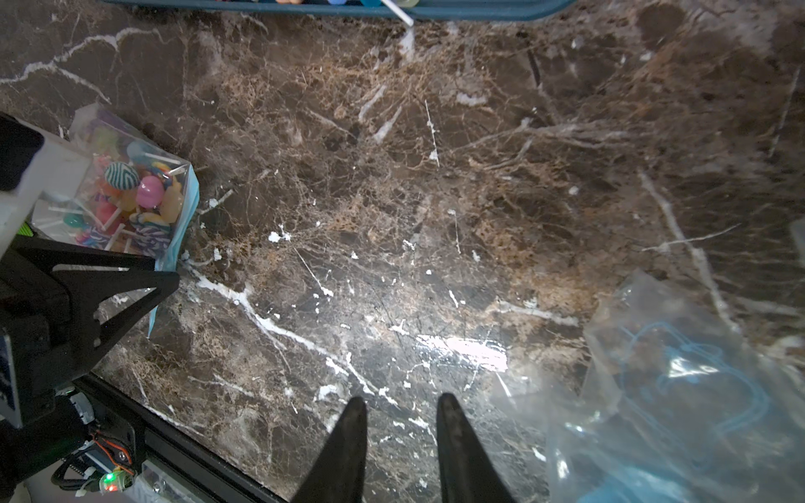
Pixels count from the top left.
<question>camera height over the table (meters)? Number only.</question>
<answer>0.163</answer>
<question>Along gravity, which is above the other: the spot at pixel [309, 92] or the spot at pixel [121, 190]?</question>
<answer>spot at pixel [121, 190]</answer>
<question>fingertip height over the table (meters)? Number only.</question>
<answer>0.083</answer>
